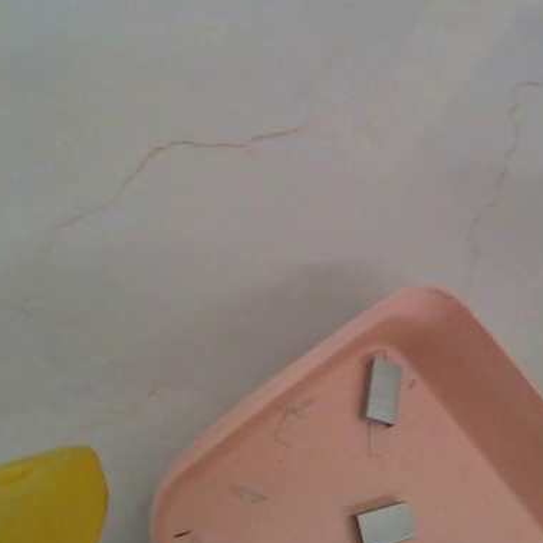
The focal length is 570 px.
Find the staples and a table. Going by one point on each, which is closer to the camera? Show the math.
Staples: pixel (384, 388), depth: about 22.2 cm
Table: pixel (254, 92), depth: about 27.8 cm
Depths: 22.2 < 27.8
Closer to the camera: staples
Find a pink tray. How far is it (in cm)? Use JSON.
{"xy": [513, 494], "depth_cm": 22.8}
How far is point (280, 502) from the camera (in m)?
0.192
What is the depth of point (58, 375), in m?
0.185
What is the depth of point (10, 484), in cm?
7.7
